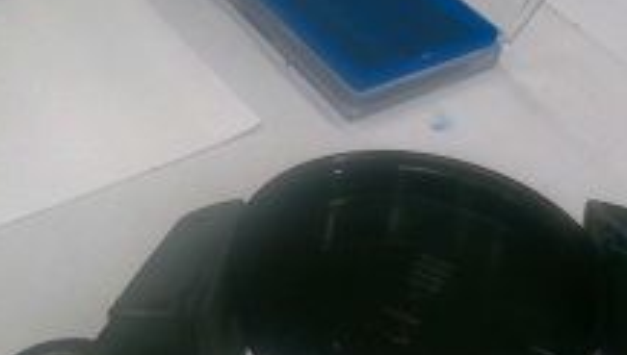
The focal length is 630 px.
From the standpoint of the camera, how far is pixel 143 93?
232 millimetres

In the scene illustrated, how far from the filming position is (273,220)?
8.9cm

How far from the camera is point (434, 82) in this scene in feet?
0.853

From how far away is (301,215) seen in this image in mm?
93

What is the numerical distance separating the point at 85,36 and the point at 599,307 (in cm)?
22.3

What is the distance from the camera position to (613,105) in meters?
0.281

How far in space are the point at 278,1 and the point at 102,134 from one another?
0.091m

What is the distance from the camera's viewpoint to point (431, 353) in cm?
7.7

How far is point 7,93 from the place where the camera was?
0.222m

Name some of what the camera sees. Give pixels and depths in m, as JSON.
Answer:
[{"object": "flat black round cap", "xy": [408, 298], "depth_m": 0.084}]

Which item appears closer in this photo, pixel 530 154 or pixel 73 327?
pixel 73 327

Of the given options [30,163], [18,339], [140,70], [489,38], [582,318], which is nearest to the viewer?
[582,318]

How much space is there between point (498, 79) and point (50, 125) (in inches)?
7.13

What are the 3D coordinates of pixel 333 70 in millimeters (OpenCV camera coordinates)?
(8, -39, 239)

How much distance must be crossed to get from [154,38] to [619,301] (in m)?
0.217

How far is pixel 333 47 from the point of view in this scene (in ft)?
0.806

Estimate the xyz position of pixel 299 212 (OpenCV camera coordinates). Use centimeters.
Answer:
(-0.2, 0.5, 9.3)

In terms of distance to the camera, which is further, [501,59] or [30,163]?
[501,59]
